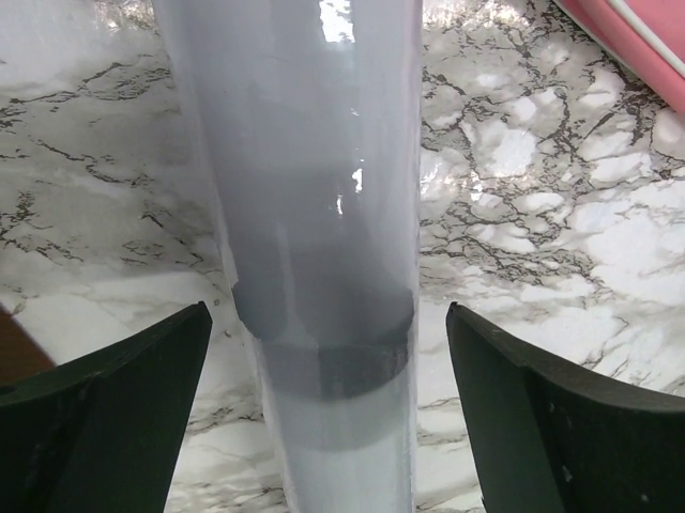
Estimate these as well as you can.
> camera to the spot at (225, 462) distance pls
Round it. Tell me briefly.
Close to 23 cm.
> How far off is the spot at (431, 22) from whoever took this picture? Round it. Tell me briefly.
About 15 cm from the camera.
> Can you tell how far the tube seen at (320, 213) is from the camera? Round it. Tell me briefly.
About 11 cm from the camera.
